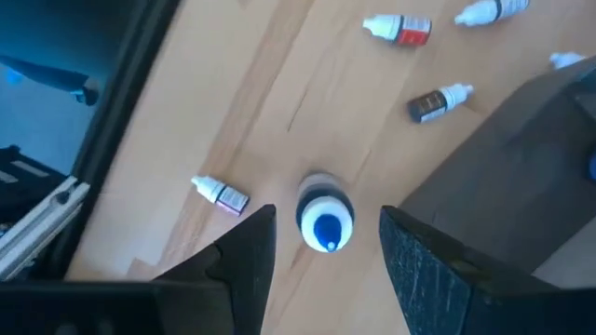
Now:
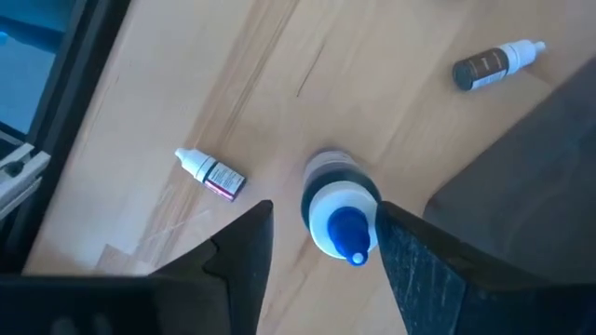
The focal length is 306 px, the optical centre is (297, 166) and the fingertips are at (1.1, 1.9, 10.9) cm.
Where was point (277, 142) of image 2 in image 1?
[273, 167]
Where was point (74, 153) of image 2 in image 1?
[108, 182]
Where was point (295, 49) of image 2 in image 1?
[285, 93]
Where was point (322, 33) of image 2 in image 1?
[306, 80]
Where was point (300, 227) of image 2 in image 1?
[294, 236]
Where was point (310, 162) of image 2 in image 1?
[301, 183]
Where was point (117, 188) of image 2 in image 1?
[143, 210]
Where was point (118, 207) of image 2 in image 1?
[144, 226]
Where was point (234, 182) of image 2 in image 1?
[240, 201]
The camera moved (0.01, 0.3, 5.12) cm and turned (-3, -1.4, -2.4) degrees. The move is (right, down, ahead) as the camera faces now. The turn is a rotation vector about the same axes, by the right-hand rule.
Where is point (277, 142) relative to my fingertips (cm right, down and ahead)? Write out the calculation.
Match in image 1: (273, 167)
Lens distortion: small
Without the rotation = (273, 167) rotated by (3, 1.4, 2.4) degrees = (281, 150)
Disparity in y = 150 − 142 = 8 px, too small to triangulate
Estimated depth ≈ 20.1 cm
Right of the camera = (x − centre x) × depth / focal length = (277 − 297) × 20.1 / 306 = -1.3 cm
Down from the camera = (y − centre y) × depth / focal length = (142 − 166) × 20.1 / 306 = -1.6 cm
Offset = (right, down, depth) − fingertips = (-1.3, -1.6, 20.1) − (1.1, 1.9, 10.9) = (-2.4, -3.5, 9.2) cm
Is that point where the fingertips would close? no
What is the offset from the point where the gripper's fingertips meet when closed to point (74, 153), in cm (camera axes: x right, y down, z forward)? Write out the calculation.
Match in image 1: (108, 182)
Lens distortion: small
Without the rotation = (108, 182) rotated by (3, 1.4, 2.4) degrees = (118, 158)
Disparity in x = 118 − 74 = 44 px
Pixels from centre = 118 − 297 = -179 px
Depth = (focal length × move right − pixels from centre × move ahead) / disparity = (306 × 0.01 − (-179) × 5.12) / 44 = (3.06 − (-916.48)) / 44 = 919.54 / 44 = 20.9 cm
Right of the camera ≈ -15.4 cm
Down from the camera ≈ -0.9 cm
Offset = (right, down, depth) − fingertips = (-15.4, -0.9, 20.9) − (1.1, 1.9, 10.9) = (-16.5, -2.8, 10.0) cm
Is that point where the fingertips would close? no
